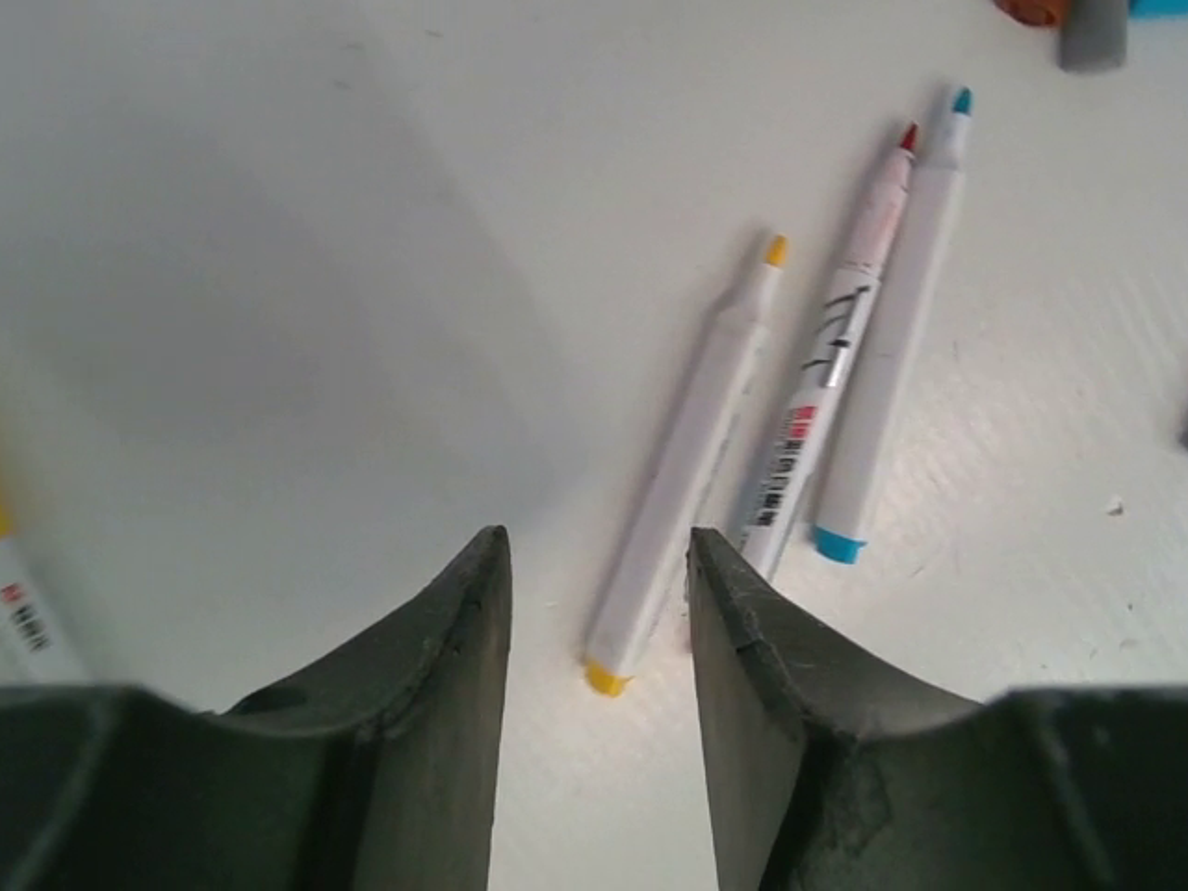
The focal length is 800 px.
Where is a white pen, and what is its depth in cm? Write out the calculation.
Location: (854, 474)
Edges: (831, 557), (962, 89)
Size in the image = sqrt((962 - 831)**2 + (557 - 89)**2) = 486 px
Physical size ~ 11.1 cm
Distance = focal length * physical size / size in the image = 800 * 11.1 / 486 = 18.3 cm
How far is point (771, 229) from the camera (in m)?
0.182
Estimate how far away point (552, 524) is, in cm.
18.7
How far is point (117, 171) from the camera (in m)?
0.162
